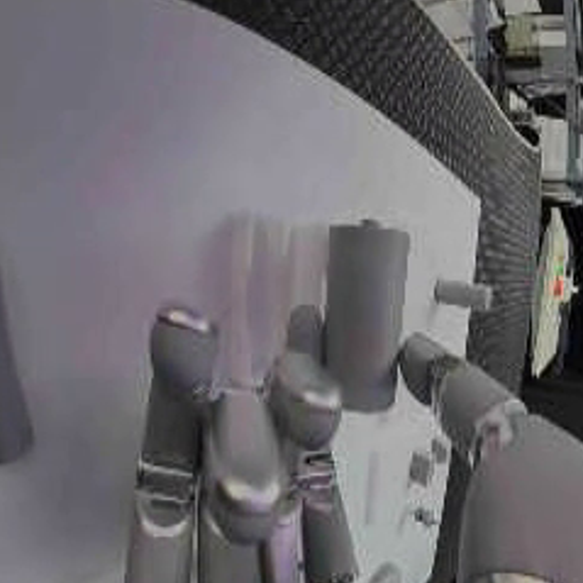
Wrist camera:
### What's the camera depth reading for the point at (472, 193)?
Approximately 29.2cm.

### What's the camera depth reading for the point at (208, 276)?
Approximately 12.8cm.

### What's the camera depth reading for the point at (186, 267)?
Approximately 12.2cm.

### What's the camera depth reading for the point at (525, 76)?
Approximately 91.0cm.

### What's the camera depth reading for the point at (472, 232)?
Approximately 29.3cm.

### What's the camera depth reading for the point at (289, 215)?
Approximately 15.1cm.

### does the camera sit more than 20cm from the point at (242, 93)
No.

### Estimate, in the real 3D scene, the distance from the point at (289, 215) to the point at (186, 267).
Approximately 5.1cm.

